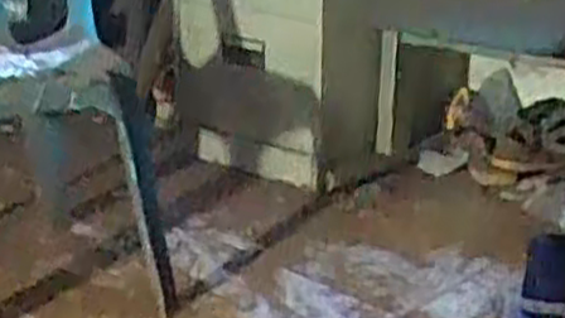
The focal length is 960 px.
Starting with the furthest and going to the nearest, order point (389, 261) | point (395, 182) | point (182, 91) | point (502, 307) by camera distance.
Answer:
point (182, 91)
point (395, 182)
point (389, 261)
point (502, 307)

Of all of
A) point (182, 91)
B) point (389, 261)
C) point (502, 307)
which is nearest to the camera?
point (502, 307)

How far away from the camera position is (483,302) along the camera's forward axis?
1.651 metres

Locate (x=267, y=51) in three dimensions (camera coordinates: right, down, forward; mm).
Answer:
(-32, -235, 2084)

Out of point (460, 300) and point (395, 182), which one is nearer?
point (460, 300)

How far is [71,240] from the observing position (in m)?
1.873

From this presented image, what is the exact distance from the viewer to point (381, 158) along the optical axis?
94.04 inches

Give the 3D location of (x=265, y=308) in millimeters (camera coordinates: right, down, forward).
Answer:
(-29, 252, 1647)

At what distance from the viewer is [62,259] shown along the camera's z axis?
182.6cm

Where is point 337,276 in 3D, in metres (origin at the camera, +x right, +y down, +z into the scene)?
(0.098, 0.210, 1.739)

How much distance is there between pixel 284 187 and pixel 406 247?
31.8cm

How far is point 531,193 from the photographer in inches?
80.69

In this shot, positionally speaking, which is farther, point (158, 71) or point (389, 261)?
point (158, 71)

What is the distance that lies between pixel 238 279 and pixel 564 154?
81.9 cm

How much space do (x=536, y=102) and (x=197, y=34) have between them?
0.798 meters

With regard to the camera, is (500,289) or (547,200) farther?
(547,200)

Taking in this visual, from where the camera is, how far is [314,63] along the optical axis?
6.698ft

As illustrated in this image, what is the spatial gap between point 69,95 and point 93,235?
1.744 feet

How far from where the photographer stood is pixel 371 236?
1.882 metres

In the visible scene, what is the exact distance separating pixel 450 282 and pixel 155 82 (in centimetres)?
108.4

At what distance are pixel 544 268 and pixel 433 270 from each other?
20.1 centimetres

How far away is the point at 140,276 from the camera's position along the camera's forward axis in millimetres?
1641

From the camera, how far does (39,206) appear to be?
189.0 centimetres
